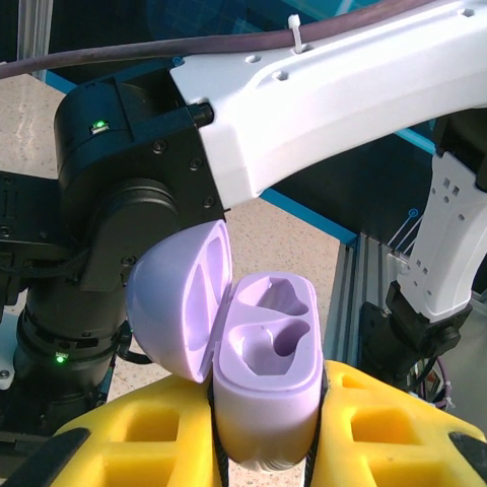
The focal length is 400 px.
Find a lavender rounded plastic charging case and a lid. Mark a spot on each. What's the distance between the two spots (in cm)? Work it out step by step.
Lavender rounded plastic charging case: at (252, 330), depth ≈ 7.8 cm
Lid: at (179, 283), depth ≈ 6.9 cm
Gap across the image ≈ 1.6 cm
Depth gap = 7.8 − 6.9 = 0.9 cm
Total distance = √(gap across the image² + depth gap²) = √(1.6² + 0.9²) = 1.8 cm
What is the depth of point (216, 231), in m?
0.091
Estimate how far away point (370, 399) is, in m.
0.071
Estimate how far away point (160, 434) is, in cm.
7.0
